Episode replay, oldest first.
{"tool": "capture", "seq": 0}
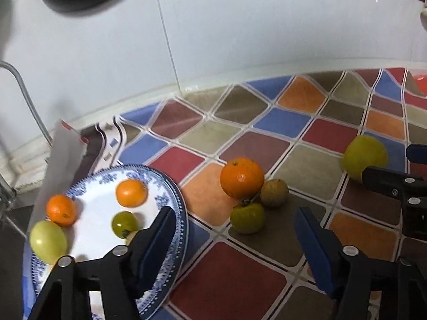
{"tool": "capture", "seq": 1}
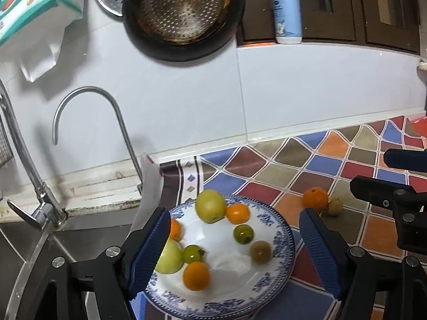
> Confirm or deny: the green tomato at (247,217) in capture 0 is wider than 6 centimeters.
no
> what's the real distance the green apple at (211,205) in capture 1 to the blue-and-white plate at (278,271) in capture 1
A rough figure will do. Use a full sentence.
Taking depth into account, the green apple at (211,205) in capture 1 and the blue-and-white plate at (278,271) in capture 1 are 14 centimeters apart.
